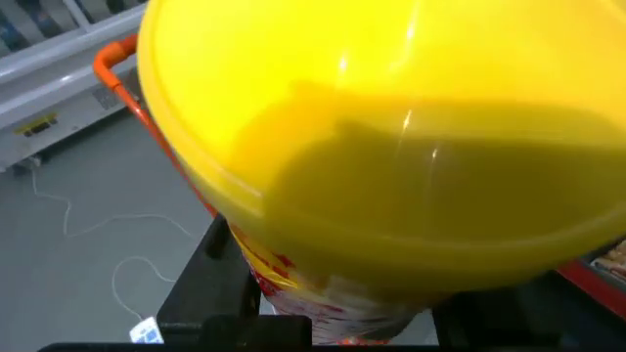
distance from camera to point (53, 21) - 0.830 meters
